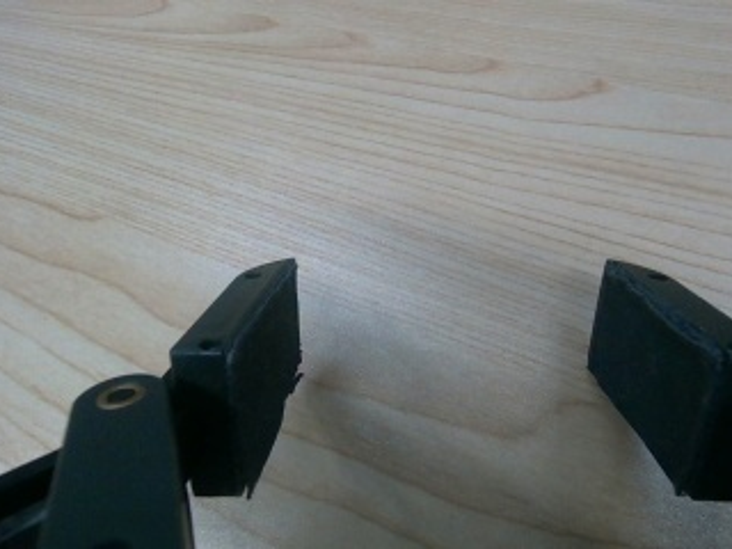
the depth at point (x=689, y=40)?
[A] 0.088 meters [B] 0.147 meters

[B] 0.147 meters

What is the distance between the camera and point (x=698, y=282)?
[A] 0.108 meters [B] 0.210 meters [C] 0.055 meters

[A] 0.108 meters

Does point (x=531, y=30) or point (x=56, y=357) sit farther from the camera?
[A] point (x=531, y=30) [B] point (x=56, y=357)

[A] point (x=531, y=30)

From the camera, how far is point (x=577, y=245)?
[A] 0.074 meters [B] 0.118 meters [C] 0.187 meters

[B] 0.118 meters

